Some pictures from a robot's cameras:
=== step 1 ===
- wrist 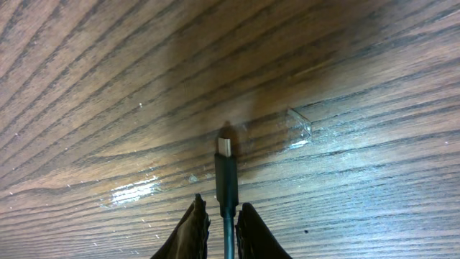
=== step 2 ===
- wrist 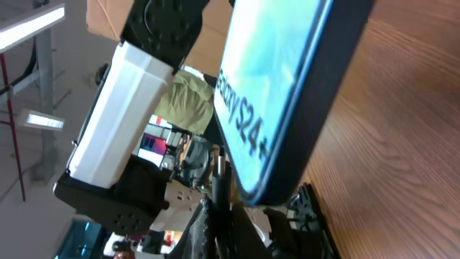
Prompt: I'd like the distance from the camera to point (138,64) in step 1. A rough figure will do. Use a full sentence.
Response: The distance from the camera to point (138,64) in step 1 comes out to 9 centimetres.

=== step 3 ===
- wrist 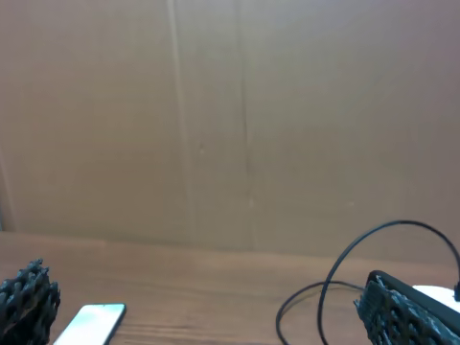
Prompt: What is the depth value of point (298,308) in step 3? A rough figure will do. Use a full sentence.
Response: The distance from the camera to point (298,308) in step 3 is 47 centimetres.

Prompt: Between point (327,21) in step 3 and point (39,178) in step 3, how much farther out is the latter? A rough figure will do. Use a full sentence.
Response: Compared with point (327,21) in step 3, point (39,178) in step 3 is farther from the lens by 31 centimetres.

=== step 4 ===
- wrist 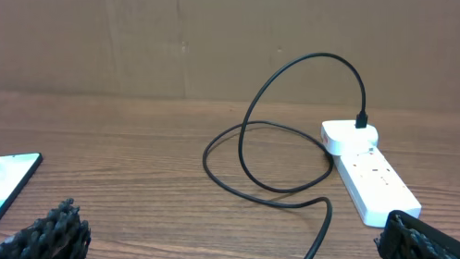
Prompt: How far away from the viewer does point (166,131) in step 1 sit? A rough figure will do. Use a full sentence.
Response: The camera is separated from point (166,131) in step 1 by 10 centimetres.

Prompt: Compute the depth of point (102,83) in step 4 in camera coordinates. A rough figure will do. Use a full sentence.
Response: The distance from the camera to point (102,83) in step 4 comes out to 66 centimetres.

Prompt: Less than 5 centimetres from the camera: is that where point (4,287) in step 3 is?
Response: Nope.

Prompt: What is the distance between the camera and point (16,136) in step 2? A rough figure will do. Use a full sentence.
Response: Relative to the camera, point (16,136) in step 2 sits at a depth of 366 centimetres.

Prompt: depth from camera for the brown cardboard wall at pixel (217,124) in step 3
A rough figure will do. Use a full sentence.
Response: By my estimate, the brown cardboard wall at pixel (217,124) in step 3 is 64 centimetres from the camera.

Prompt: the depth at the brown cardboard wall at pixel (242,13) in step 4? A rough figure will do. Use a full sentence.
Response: From the lens, the brown cardboard wall at pixel (242,13) in step 4 is about 55 centimetres away.

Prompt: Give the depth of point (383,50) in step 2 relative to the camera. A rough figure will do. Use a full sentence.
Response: Along the camera's viewing axis, point (383,50) in step 2 is 49 centimetres out.

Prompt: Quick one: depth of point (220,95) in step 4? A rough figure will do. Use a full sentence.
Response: Looking through the camera, point (220,95) in step 4 is about 63 centimetres away.

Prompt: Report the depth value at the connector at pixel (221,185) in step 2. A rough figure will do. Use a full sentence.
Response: The z-distance from the camera to the connector at pixel (221,185) in step 2 is 9 centimetres.

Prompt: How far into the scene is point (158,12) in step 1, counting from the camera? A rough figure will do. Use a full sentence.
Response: Relative to the camera, point (158,12) in step 1 sits at a depth of 8 centimetres.

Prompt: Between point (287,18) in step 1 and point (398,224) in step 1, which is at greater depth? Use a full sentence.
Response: From the camera's viewpoint, the farther of point (287,18) in step 1 and point (398,224) in step 1 is point (398,224) in step 1.

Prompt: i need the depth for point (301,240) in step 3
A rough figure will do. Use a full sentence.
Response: The z-distance from the camera to point (301,240) in step 3 is 64 centimetres.

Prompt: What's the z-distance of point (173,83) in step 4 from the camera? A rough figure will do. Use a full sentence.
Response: Along the camera's viewing axis, point (173,83) in step 4 is 63 centimetres out.

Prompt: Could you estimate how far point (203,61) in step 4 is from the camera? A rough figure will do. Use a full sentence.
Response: In camera coordinates, point (203,61) in step 4 has a depth of 60 centimetres.

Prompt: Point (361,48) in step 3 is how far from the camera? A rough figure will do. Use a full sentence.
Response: The range from the camera to point (361,48) in step 3 is 53 centimetres.

